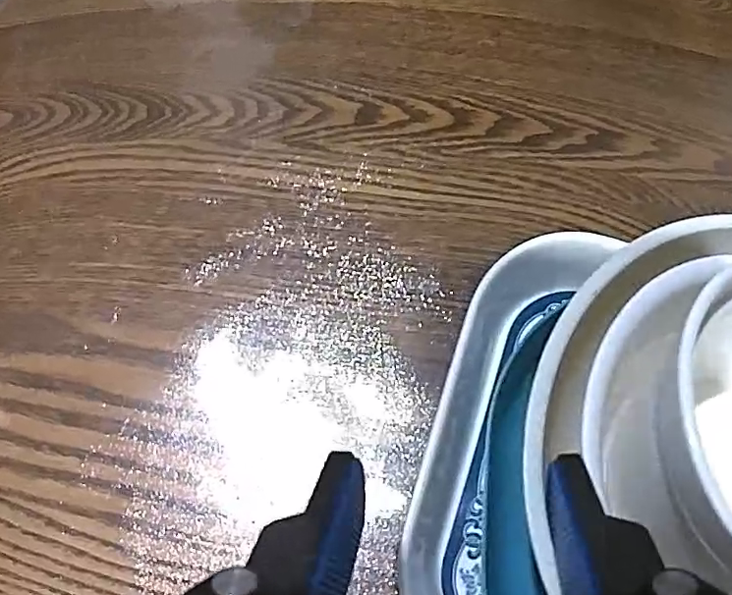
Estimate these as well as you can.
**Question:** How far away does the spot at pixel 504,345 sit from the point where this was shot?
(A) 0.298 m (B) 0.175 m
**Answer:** B

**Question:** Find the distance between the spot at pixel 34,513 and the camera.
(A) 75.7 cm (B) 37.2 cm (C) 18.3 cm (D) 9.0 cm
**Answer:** C

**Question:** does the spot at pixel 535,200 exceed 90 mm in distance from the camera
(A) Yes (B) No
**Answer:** A

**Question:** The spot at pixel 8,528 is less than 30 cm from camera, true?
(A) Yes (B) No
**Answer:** A

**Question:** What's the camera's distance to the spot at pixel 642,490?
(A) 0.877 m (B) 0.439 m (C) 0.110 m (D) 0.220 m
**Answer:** C

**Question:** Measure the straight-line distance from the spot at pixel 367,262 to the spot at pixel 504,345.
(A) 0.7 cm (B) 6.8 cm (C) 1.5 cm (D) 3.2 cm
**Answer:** B

